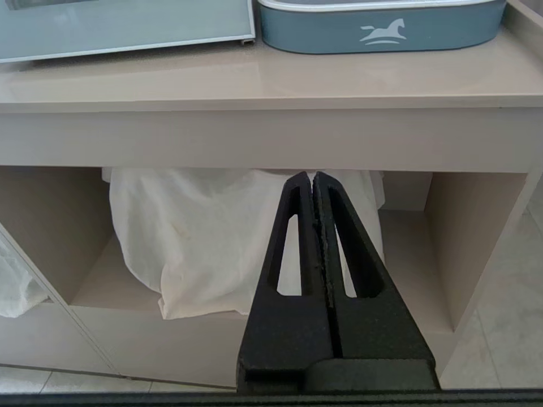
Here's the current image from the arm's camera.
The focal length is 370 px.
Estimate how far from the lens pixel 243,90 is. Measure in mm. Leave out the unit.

424

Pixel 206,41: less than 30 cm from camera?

No.

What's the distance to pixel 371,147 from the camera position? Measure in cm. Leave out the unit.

43.5

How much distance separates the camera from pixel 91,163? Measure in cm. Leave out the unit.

51.5

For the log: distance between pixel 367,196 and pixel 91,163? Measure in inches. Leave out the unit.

17.4

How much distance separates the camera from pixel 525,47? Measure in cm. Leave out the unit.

44.4

